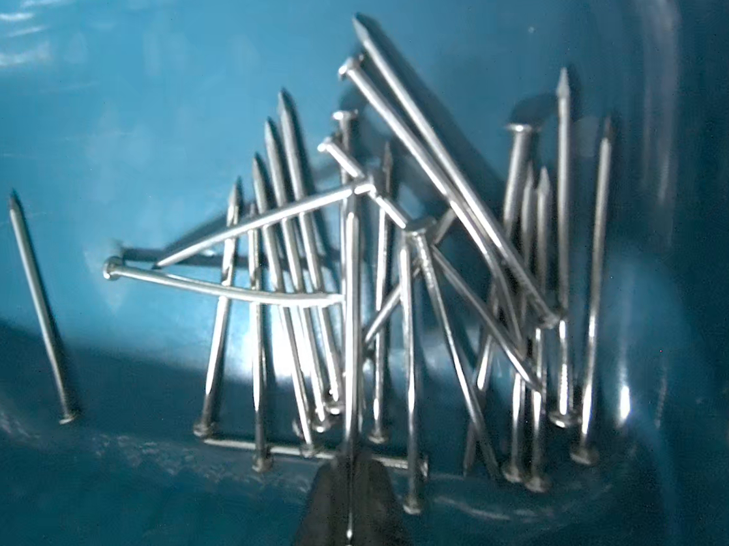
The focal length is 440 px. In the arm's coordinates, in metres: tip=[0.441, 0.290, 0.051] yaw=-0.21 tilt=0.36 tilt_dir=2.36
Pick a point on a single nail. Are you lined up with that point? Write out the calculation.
Single nail: pixel (352, 313)
Going straight down, the gripper lands at: (375, 405)
Offset right in the picture: about -0.006 m
Offset up in the picture: about 0.025 m
Picture right, in the arm's axes = (cos(yaw), sin(yaw)) = (cos(-0.21), sin(-0.21)) = (0.978, -0.208)
Picture up, in the arm's axes = (-sin(yaw), cos(yaw)) = (0.208, 0.978)
Move = offset right * picture right + offset up * picture up = -0.006 * (0.978, -0.208) + 0.025 * (0.208, 0.978) = (-0.001, 0.026) m
New position = tip + move = (0.441, 0.290) + (-0.001, 0.026) = (0.440, 0.316) m
Distance to move = sqrt((-0.001)^2 + 0.026^2) = 0.026 m
Lined up (within 0.02 m)? 0.026 >= 0.02, so no
